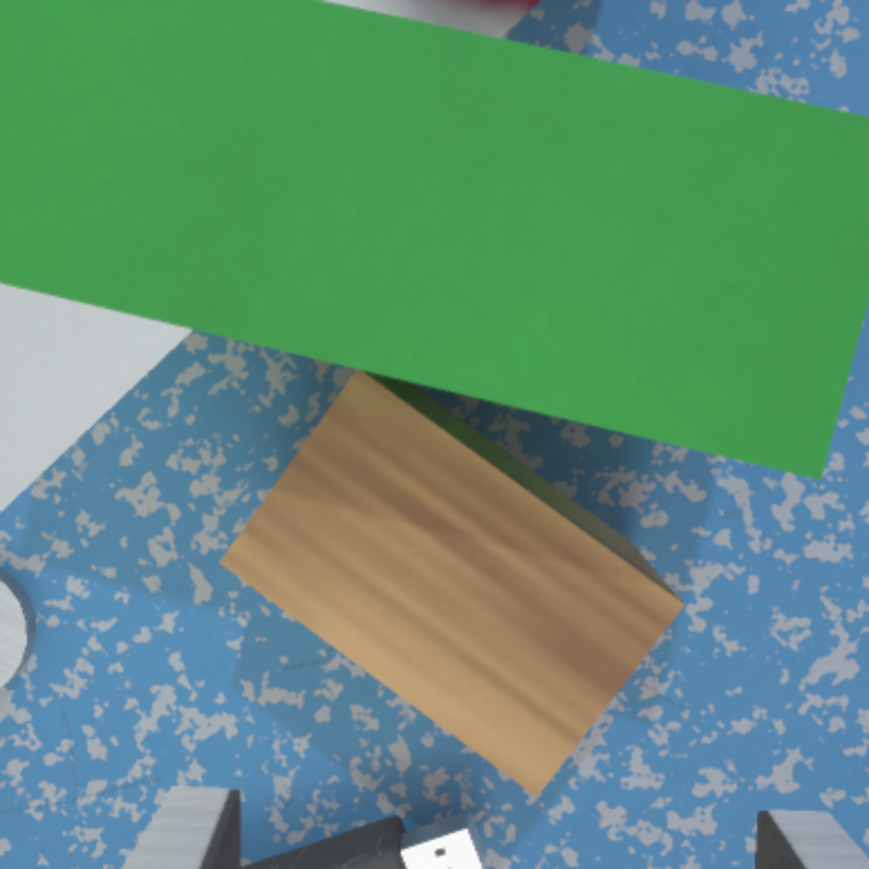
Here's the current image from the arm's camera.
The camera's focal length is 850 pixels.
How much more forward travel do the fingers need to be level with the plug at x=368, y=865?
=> 3.0 cm
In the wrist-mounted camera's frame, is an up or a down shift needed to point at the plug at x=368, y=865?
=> down
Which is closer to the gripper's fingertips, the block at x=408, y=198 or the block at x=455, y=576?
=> the block at x=455, y=576
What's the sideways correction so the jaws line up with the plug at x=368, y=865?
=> left by 1.7 cm
